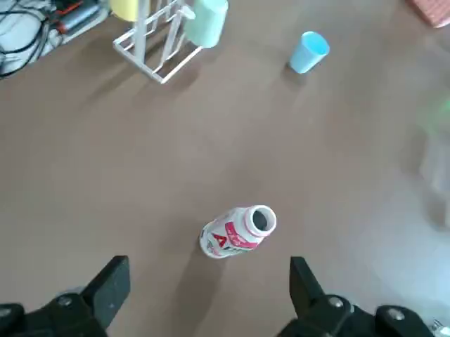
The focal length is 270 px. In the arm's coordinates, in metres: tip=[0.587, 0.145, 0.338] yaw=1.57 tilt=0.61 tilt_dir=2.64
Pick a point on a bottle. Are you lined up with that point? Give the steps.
Bottle: pixel (237, 230)
Where the gripper would land if lowered vertically: (159, 278)
Gap right in the picture ≈ 0.080 m
Gap up in the picture ≈ 0.055 m
Picture right, in the arm's axes = (cos(yaw), sin(yaw)) = (cos(1.57), sin(1.57)) = (0.001, 1.000)
Picture up, in the arm's axes = (-sin(yaw), cos(yaw)) = (-1.000, 0.001)
Move = gap right × picture right + gap up × picture up = 0.080 × (0.001, 1.000) + 0.055 × (-1.000, 0.001) = (-0.055, 0.080) m
Goal = tip + move = (0.587, 0.145) + (-0.055, 0.080) = (0.532, 0.225) m
Length of the move = √((-0.055)² + 0.080²) = 0.097 m
Lined up (within 0.02 m)? 0.097 ≥ 0.02, so no
